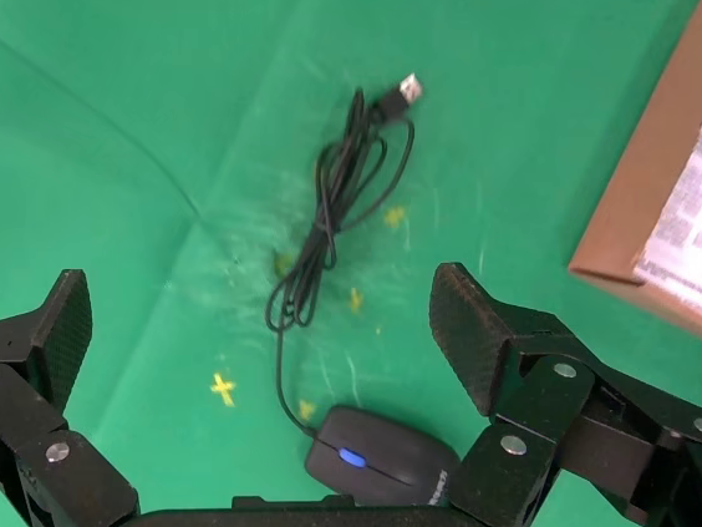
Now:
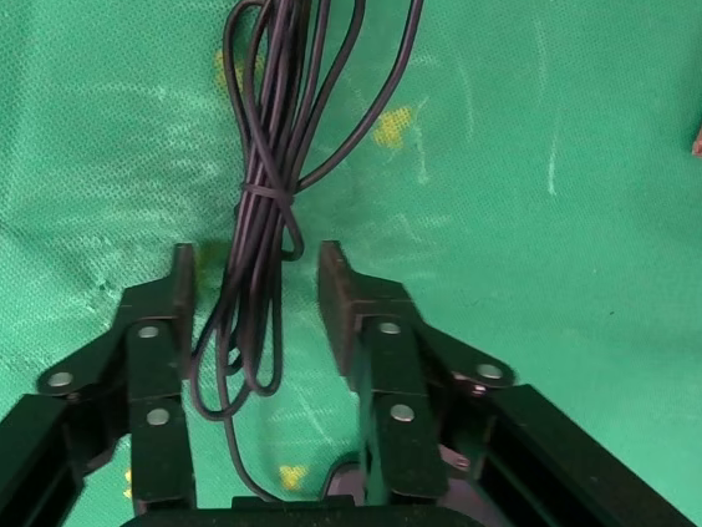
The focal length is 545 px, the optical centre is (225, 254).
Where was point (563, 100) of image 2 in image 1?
[489, 223]
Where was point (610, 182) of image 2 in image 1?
[517, 278]
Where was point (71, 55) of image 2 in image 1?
[250, 149]
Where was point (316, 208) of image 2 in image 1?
[347, 249]
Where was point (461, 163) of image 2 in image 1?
[428, 244]
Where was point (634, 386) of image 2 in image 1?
hidden
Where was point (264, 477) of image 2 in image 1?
[290, 402]
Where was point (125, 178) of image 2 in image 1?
[258, 210]
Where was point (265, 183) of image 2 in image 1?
[323, 223]
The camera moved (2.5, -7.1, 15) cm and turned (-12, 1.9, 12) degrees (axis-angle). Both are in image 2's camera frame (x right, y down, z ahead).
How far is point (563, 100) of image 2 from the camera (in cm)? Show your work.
In image 1: (489, 223)
Lens distortion: small
Corrected for the turn = (489, 223) rotated by (12, -1.9, -12) degrees = (454, 53)
Shift in x = 454 - 563 = -109 px
Pixels from centre = 454 - 225 = 229 px
Depth = (focal length * move right - pixels from centre * move ahead) / shift = (545 * 2.5 - 229 * 15) / (-109) = (1362.5 - 3435) / (-109) = -2072.5 / (-109) = 19.0 cm
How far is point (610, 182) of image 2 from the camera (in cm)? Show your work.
In image 1: (517, 278)
Lens distortion: small
Corrected for the turn = (517, 278) rotated by (12, -1.9, -12) degrees = (488, 104)
Shift in x = 488 - 610 = -122 px
Pixels from centre = 488 - 225 = 263 px
Depth = (focal length * move right - pixels from centre * move ahead) / shift = (545 * 2.5 - 263 * 15) / (-122) = (1362.5 - 3945) / (-122) = -2582.5 / (-122) = 21.2 cm
